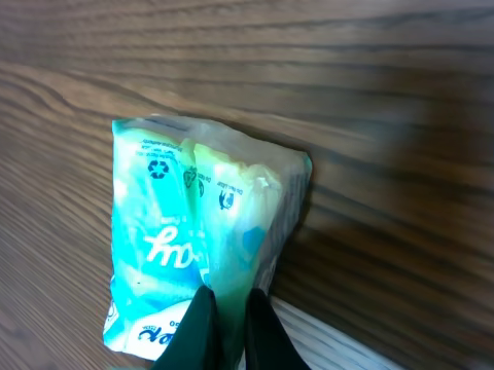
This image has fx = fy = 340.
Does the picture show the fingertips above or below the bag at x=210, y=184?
below
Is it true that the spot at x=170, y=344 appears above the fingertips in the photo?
no
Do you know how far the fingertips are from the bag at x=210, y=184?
about 39 millimeters
